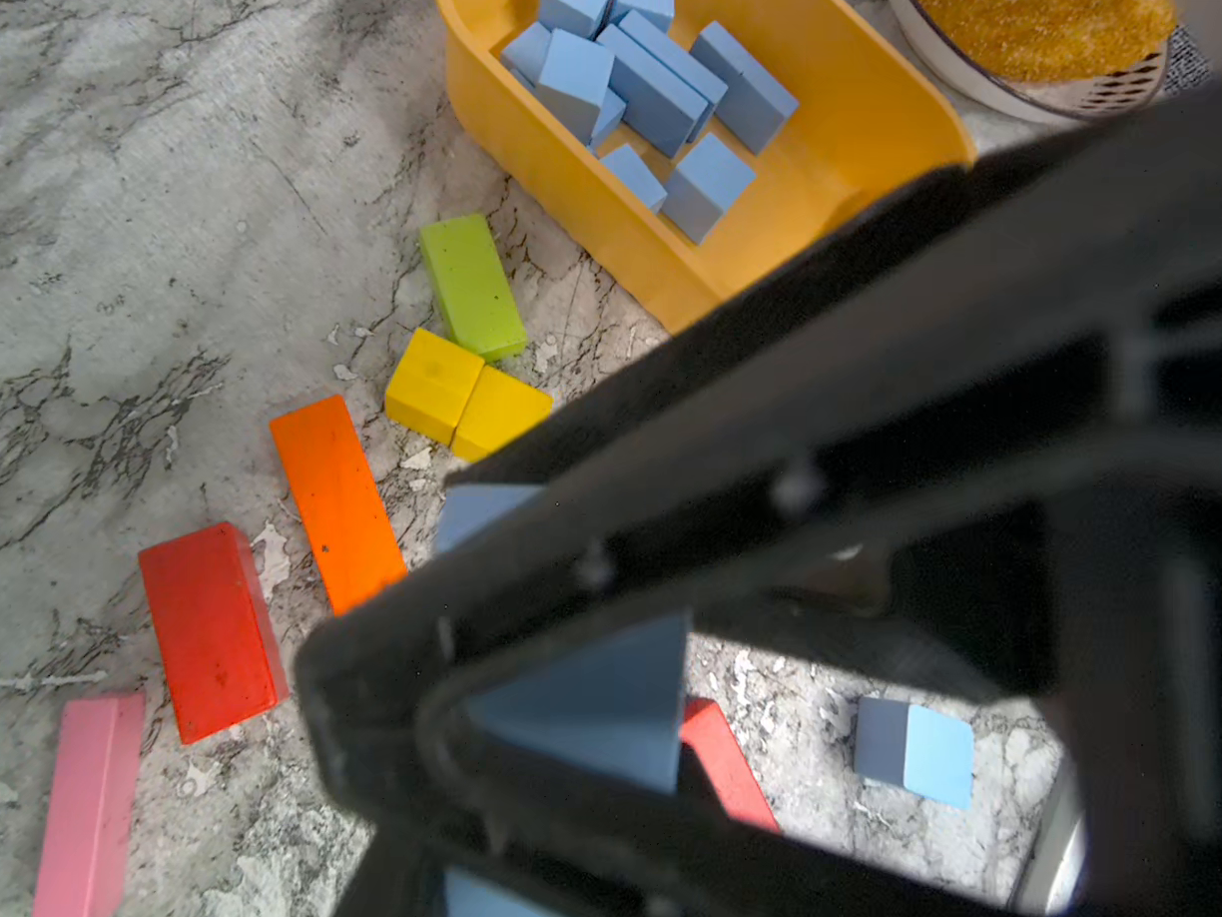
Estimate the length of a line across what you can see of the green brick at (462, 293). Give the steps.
True size: about 3.1 cm
Opposite edges: (436, 302), (507, 278)
Apparent size = sqrt((507 - 436)^2 + (302 - 278)^2) = 75 px
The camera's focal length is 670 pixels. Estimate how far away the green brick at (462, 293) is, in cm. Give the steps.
Depth = focal length * true size / apparent size = 670 * 3.1 / 75 = 27.7 cm
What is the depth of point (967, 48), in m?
0.378
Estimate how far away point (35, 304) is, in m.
0.252
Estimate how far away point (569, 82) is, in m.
0.281
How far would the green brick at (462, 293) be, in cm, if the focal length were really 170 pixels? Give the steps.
Depth = focal length * true size / apparent size = 170 * 3.1 / 75 = 7.0 cm
